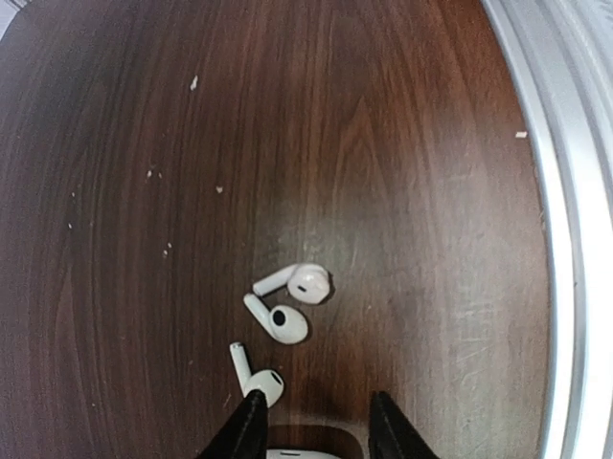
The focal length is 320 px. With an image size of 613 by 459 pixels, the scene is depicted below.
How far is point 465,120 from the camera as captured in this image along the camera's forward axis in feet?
0.452

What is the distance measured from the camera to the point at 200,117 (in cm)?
16.6

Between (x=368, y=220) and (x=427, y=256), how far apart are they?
3.0cm

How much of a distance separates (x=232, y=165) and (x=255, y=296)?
0.066m

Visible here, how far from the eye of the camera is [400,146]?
5.56 inches

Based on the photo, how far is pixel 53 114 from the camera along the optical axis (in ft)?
0.667

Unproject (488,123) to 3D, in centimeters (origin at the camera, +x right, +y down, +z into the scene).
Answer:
(8.4, -5.6, 13.5)

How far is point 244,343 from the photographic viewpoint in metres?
0.139

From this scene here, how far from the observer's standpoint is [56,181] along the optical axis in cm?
18.5

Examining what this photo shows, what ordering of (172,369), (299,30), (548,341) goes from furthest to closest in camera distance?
(299,30) > (172,369) > (548,341)

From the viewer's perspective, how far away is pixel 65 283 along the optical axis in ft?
0.548

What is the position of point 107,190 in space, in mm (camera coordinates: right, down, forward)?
(-128, -30, 171)

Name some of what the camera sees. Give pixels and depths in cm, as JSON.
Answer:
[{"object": "aluminium rail", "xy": [565, 249], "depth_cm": 11.8}]

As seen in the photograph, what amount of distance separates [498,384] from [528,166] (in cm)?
10.1

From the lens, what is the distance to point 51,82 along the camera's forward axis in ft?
0.710

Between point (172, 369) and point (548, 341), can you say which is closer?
point (548, 341)

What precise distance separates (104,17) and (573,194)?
39.6cm

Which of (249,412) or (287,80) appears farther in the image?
(287,80)
